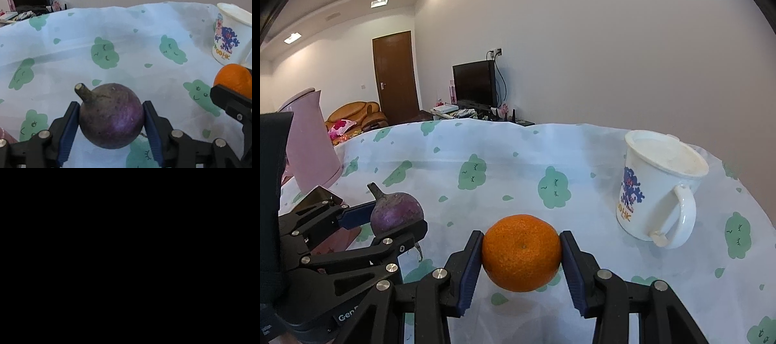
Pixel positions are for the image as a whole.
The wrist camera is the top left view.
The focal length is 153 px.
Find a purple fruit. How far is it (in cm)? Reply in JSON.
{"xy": [111, 115], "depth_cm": 9.1}
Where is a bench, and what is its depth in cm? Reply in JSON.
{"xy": [70, 50], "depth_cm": 25.3}
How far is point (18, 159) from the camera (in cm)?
6.0
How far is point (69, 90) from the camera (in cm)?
20.0
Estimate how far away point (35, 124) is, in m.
0.158
